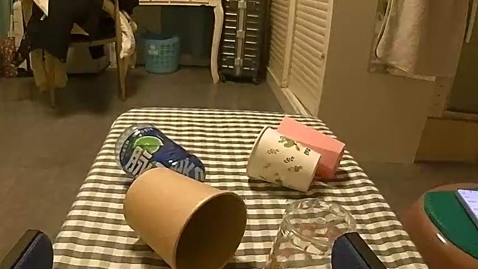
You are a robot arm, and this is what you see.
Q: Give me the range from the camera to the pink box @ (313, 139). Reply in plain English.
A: I'd say 0.444 metres.
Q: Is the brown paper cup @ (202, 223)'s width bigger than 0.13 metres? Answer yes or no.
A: No.
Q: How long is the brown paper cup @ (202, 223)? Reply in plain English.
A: It's about 0.114 metres long.
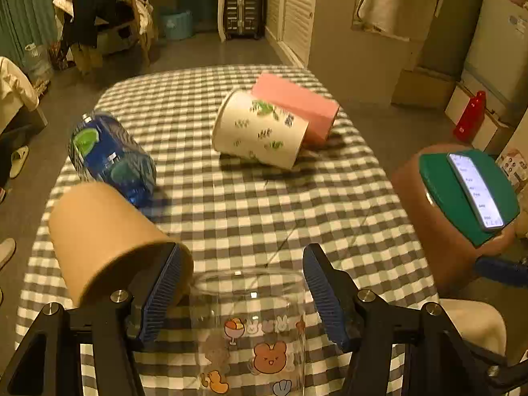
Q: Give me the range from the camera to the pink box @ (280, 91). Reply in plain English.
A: I'd say 0.253 metres.
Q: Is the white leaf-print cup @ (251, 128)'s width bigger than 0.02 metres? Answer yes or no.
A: Yes.
